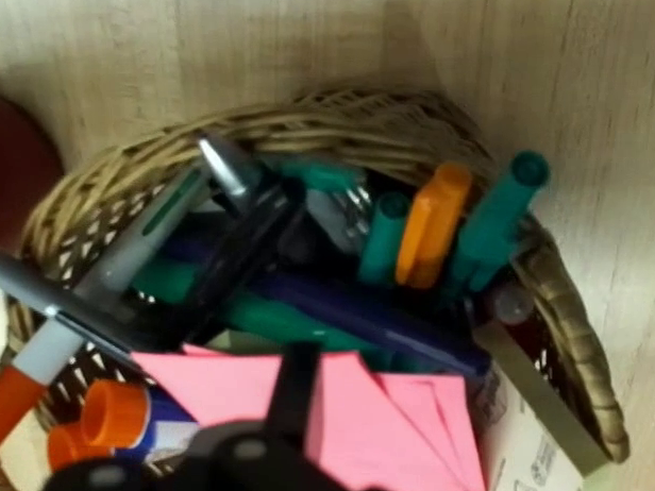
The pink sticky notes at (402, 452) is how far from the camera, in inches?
8 inches

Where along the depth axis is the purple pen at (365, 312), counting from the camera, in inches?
7 inches

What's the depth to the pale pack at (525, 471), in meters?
0.20 meters

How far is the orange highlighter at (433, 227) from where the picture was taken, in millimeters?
175 millimeters

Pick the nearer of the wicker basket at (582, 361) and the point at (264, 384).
the wicker basket at (582, 361)

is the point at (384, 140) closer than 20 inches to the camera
yes

